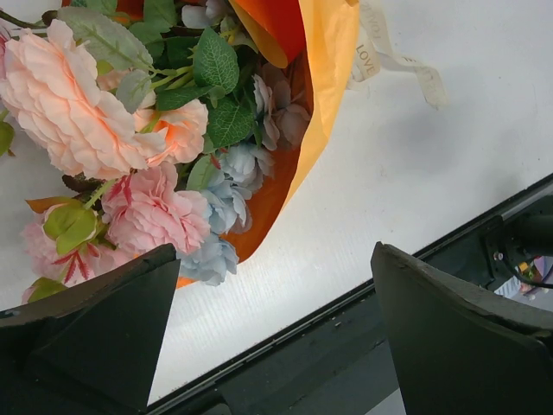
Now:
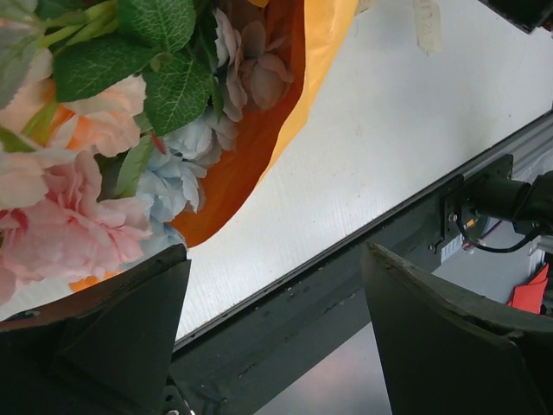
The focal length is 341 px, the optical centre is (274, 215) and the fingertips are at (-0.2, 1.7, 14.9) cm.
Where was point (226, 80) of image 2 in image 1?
[263, 121]
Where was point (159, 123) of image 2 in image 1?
[216, 140]
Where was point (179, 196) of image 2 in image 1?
[231, 212]
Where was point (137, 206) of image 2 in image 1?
[200, 201]
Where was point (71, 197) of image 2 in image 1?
[157, 190]
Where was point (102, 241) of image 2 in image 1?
[176, 220]
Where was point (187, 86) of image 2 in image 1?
[235, 119]
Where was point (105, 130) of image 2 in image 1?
[182, 141]
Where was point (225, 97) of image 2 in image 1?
[263, 132]
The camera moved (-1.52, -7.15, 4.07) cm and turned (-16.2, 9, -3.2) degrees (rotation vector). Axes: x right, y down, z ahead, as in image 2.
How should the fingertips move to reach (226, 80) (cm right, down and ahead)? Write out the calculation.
Same point in image 1: (263, 121)
Lens distortion: small
Corrected for the turn = (263, 121) rotated by (16.2, -9, 3.2) degrees = (212, 0)
Parallax in y = 0 - 80 = -80 px
Pixels from centre = 0 - 215 = -215 px
Depth = (focal length × move down - pixels from centre × move ahead) / parallax = (341 × (-7.15) - (-215) × 4.07) / (-80) = (-2438.15 - (-875.05)) / (-80) = -1563.1 / (-80) = 19.5 cm
Right of the camera = (x - centre x) × depth / focal length = (226 - 274) × 19.5 / 341 = -2.7 cm
Down from the camera = (y - centre y) × depth / focal length = (80 - 215) × 19.5 / 341 = -7.7 cm
Offset = (right, down, depth) - fingertips = (-2.7, -7.7, 19.5) - (-0.2, 1.7, 14.9) = (-2.5, -9.4, 4.6) cm
Between the fingers? no
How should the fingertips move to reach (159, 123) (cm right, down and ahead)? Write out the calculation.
Same point in image 1: (216, 140)
Lens distortion: small
Corrected for the turn = (216, 140) rotated by (16.2, -9, 3.2) degrees = (156, 17)
Parallax in y = 17 - 123 = -106 px
Pixels from centre = 17 - 215 = -198 px
Depth = (focal length × move down - pixels from centre × move ahead) / parallax = (341 × (-7.15) - (-198) × 4.07) / (-106) = (-2438.15 - (-805.86)) / (-106) = -1632.29 / (-106) = 15.4 cm
Right of the camera = (x - centre x) × depth / focal length = (159 - 274) × 15.4 / 341 = -5.2 cm
Down from the camera = (y - centre y) × depth / focal length = (123 - 215) × 15.4 / 341 = -4.2 cm
Offset = (right, down, depth) - fingertips = (-5.2, -4.2, 15.4) - (-0.2, 1.7, 14.9) = (-5.0, -5.9, 0.5) cm
Between the fingers? no
